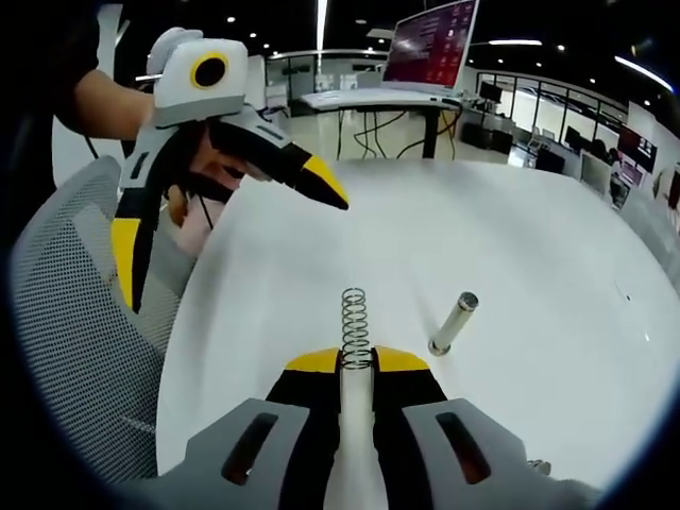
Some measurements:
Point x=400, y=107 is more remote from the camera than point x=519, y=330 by 16.5cm.
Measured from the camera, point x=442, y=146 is 355.0cm away.
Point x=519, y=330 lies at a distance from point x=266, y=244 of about 26.9cm.
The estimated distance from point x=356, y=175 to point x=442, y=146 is 399.9cm.
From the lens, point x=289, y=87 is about 432.5cm away.
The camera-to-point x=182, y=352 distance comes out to 13.4cm.
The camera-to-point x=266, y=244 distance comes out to 24.1cm.
